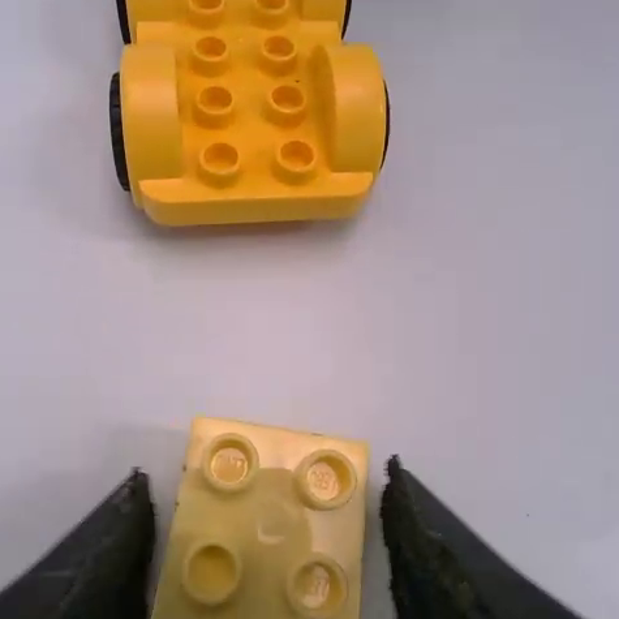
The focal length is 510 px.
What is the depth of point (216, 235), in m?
0.13
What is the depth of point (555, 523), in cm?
10.6
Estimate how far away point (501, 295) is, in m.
0.13
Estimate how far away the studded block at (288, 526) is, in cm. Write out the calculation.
Physical size ≈ 3.1 cm
Opposite edges: (173, 520), (364, 531)
Size in pixels = √((364 - 173)² + (531 - 520)²) = 191 px
Depth = focal length · physical size / size in pixels = 510 · 3.1 / 191 = 8.3 cm
